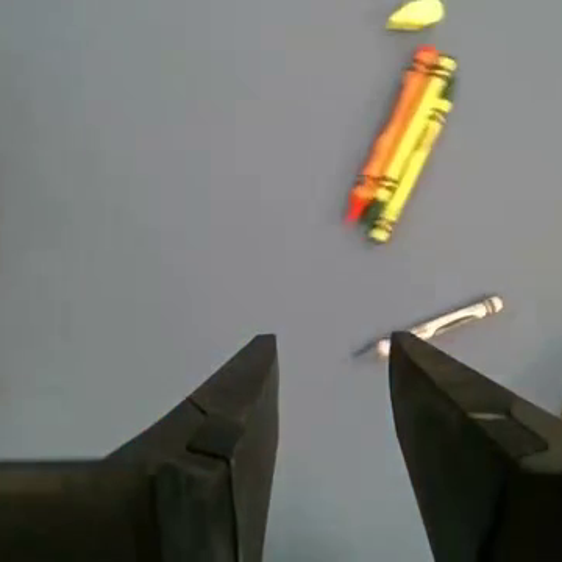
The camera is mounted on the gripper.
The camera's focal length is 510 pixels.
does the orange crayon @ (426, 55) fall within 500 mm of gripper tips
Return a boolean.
true
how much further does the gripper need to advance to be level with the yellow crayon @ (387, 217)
Roughly 15.6 cm ahead of the tips.
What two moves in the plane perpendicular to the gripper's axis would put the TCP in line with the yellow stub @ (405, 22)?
You'd move 4.6 cm right and 8.5 cm up.
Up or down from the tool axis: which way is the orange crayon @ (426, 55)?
It's up in the gripper's frame.
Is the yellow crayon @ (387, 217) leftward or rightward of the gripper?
Right.
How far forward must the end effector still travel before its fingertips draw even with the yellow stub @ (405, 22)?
Approx. 17.3 cm.
